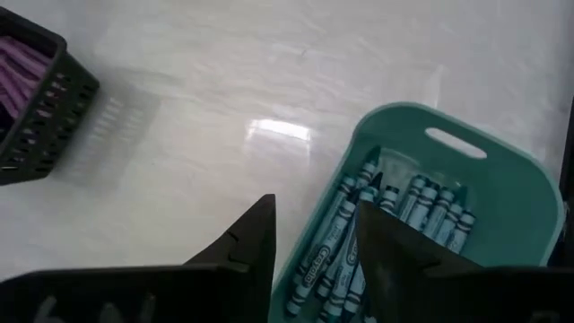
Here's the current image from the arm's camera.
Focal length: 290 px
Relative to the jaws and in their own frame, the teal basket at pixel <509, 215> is 0.111 meters to the right, 0.028 meters down and 0.043 meters forward.
